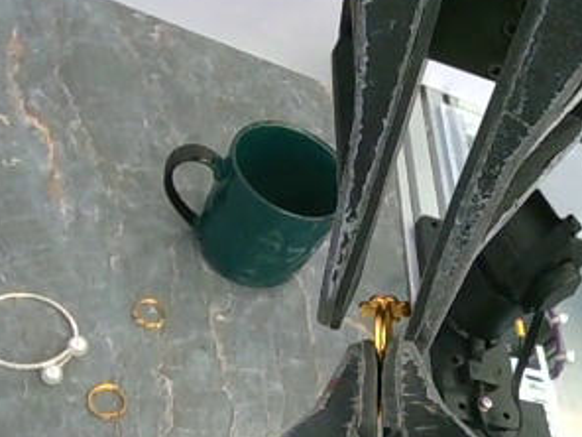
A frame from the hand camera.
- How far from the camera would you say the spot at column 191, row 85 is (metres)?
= 0.673
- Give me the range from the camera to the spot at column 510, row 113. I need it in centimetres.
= 13.7
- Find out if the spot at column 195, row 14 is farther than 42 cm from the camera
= Yep
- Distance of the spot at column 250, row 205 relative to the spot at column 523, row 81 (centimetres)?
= 36.9
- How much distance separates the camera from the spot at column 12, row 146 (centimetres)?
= 55.2
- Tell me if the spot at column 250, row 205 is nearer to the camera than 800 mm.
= Yep
